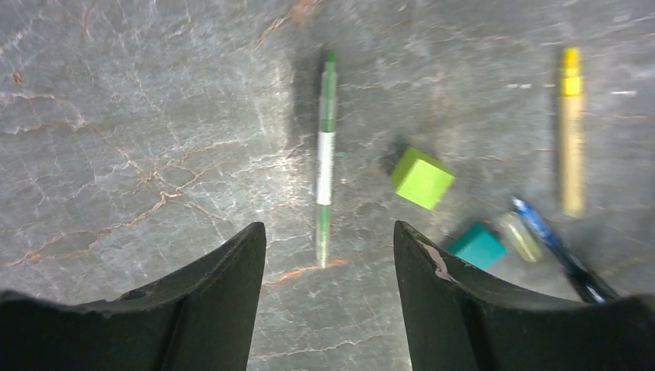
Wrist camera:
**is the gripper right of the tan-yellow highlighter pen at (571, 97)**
no

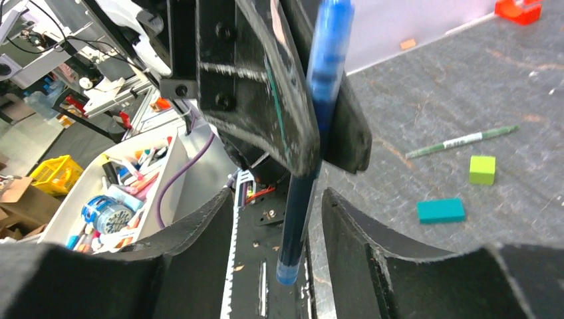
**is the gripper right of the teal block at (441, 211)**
no

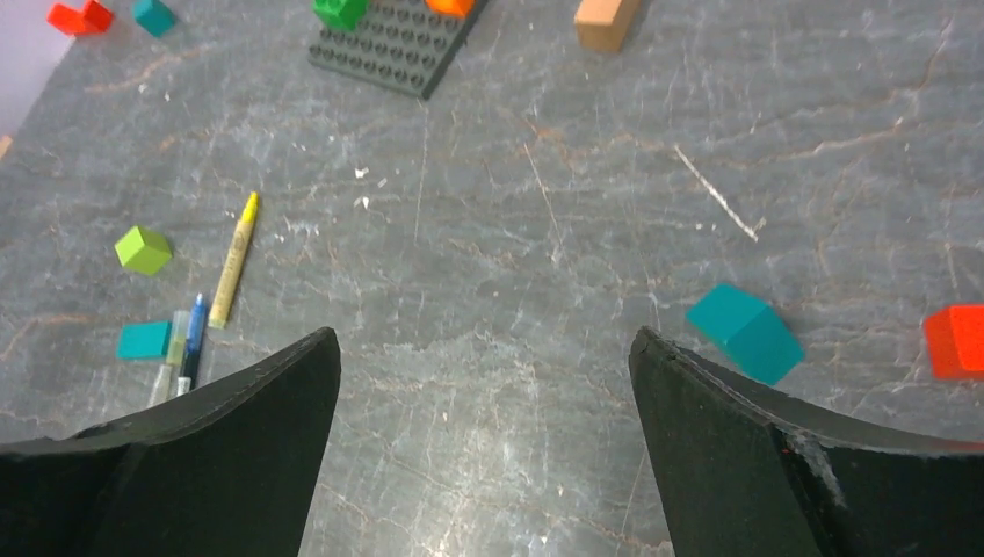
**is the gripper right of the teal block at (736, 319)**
no

